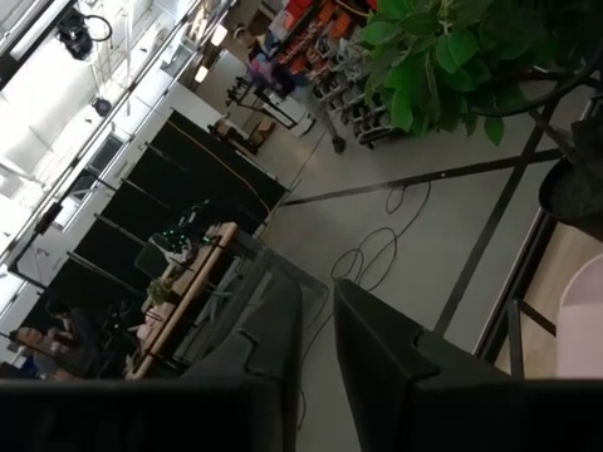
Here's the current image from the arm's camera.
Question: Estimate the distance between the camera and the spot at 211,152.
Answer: Somewhere near 4.57 m.

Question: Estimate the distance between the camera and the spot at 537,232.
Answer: Somewhere near 0.64 m.

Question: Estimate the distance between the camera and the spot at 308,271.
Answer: Somewhere near 3.43 m.

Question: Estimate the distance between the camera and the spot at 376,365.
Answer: Somewhere near 0.07 m.

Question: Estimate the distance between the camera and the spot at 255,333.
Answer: Somewhere near 0.07 m.

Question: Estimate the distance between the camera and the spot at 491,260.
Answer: Somewhere near 2.05 m.

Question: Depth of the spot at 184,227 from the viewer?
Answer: It's 3.24 m away.

